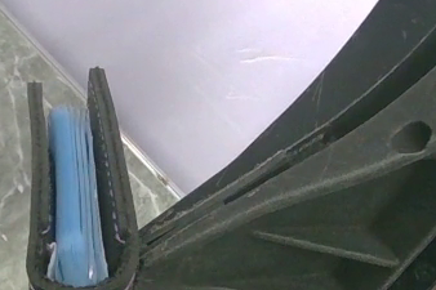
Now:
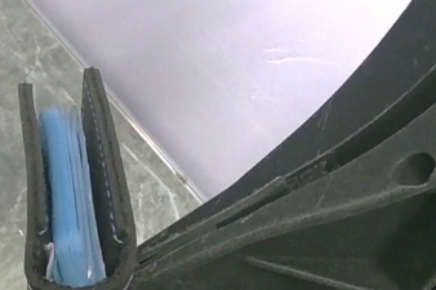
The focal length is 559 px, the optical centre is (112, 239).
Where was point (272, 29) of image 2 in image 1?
[242, 29]
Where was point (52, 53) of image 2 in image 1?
[30, 62]
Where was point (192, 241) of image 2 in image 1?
moved
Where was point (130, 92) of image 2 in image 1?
hidden
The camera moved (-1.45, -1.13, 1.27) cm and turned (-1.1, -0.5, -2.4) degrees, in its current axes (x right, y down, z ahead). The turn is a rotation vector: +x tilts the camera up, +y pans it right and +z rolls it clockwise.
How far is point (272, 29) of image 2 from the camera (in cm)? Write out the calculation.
Match in image 1: (242, 29)
Lens distortion: small
Corrected for the turn = (242, 29) rotated by (1.1, 0.5, 2.4) degrees = (257, 22)
Disparity in x = 257 − 272 = -15 px
Pixels from centre = 257 − 112 = 145 px
Depth = (focal length × move right − pixels from centre × move ahead) ÷ disparity = (559 × (-1.45) − 145 × 1.27) ÷ (-15) = (-810.55 − 184.15) ÷ (-15) = -994.7 ÷ (-15) = 66.3 cm
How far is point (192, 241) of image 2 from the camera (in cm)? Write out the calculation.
Match in image 1: it moved, so can't triangulate
Estimated depth ≈ 14.6 cm
